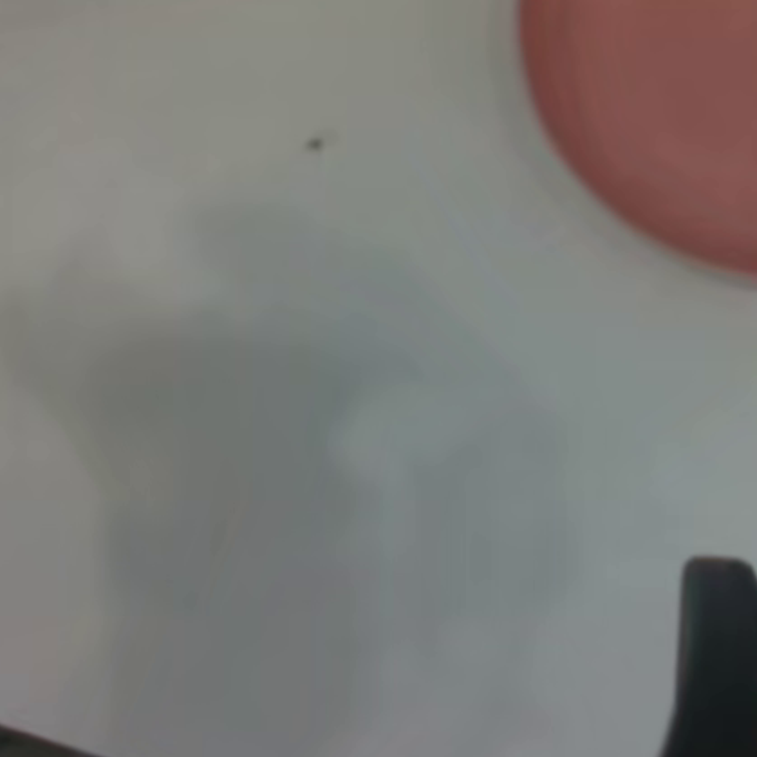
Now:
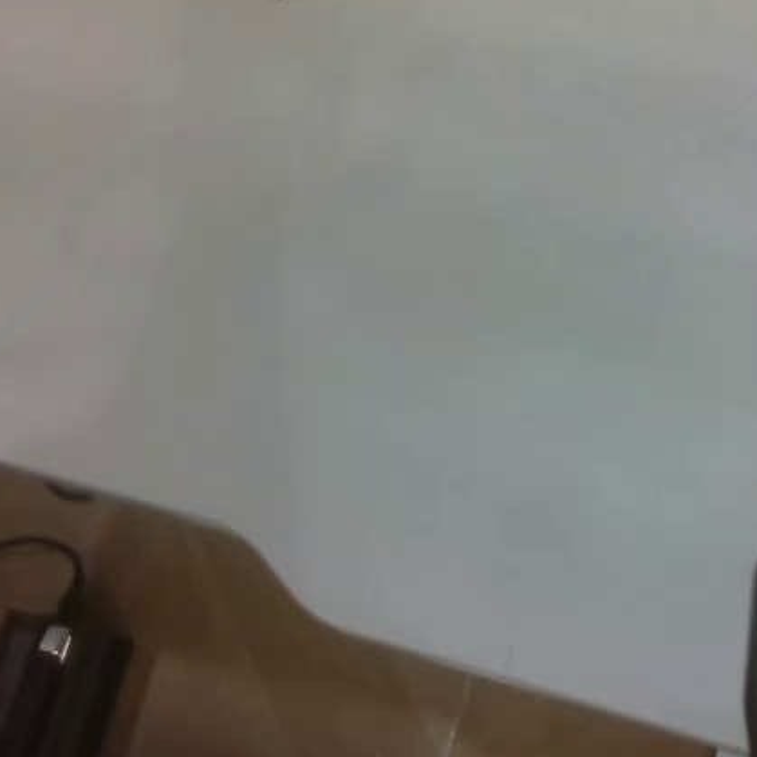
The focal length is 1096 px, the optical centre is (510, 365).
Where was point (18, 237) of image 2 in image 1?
[73, 488]
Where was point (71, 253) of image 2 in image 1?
[129, 505]
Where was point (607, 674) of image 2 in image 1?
out of view
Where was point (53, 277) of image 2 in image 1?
[115, 535]
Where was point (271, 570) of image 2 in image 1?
out of view
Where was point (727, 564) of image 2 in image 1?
out of view
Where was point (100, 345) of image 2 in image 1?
[173, 617]
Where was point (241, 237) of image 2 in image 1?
[304, 470]
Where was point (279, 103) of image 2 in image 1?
[325, 289]
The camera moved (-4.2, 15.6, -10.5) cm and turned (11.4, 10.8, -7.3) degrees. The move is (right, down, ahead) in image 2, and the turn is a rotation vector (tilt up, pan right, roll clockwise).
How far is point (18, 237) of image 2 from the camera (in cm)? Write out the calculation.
Same point in image 1: (73, 488)
Lens distortion: small
Corrected for the turn = (73, 488) rotated by (-11.4, -10.8, 7.3) degrees = (-244, 662)
Disparity in y = 662 - 237 = 425 px
Pixels from centre = 662 - 365 = 297 px
Depth = (focal length * move down - pixels from centre * move ahead) / disparity = (1096 * 15.6 - 297 * (-10.5)) / 425 = (17097.6 - (-3118.5)) / 425 = 20216.1 / 425 = 47.6 cm
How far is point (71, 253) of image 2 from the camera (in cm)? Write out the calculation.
Same point in image 1: (129, 505)
Lens distortion: small
Corrected for the turn = (129, 505) rotated by (-11.4, -10.8, 7.3) degrees = (-179, 688)
Disparity in y = 688 - 253 = 435 px
Pixels from centre = 688 - 365 = 323 px
Depth = (focal length * move down - pixels from centre * move ahead) / disparity = (1096 * 15.6 - 323 * (-10.5)) / 435 = (17097.6 - (-3391.5)) / 435 = 20489.1 / 435 = 47.1 cm
